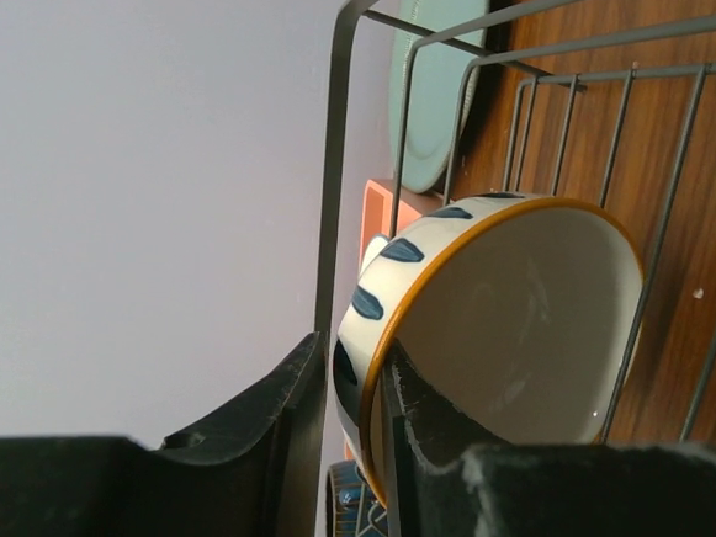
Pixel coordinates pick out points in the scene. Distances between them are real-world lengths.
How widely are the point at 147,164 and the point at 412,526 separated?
1.685 feet

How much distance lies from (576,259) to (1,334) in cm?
57.7

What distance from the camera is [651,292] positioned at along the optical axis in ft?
0.59

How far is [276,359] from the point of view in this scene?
583mm

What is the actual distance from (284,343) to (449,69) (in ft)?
1.18

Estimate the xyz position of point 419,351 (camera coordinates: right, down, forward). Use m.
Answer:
(0.021, 0.029, 0.165)

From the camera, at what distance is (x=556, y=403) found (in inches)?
7.26

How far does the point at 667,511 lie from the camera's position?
0.097ft

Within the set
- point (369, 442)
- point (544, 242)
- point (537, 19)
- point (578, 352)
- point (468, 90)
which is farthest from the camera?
point (468, 90)

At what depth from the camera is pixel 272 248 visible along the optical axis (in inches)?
21.44

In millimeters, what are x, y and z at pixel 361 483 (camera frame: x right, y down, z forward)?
(3, 181, 404)

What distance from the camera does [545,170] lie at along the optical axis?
9.92 inches

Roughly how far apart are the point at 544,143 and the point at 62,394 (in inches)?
22.15

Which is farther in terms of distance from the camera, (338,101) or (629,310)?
(338,101)

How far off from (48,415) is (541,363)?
1.882ft

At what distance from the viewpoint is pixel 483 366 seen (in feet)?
0.59

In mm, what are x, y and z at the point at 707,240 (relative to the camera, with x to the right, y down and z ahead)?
(119, -9, 156)

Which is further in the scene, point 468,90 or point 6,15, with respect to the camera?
point 6,15

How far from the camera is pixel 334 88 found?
195 mm

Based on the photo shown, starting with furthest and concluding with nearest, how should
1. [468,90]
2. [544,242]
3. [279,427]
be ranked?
[468,90], [544,242], [279,427]

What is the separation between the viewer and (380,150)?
0.53 meters

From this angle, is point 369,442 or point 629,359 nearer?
point 369,442

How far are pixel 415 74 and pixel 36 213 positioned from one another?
39.9 centimetres
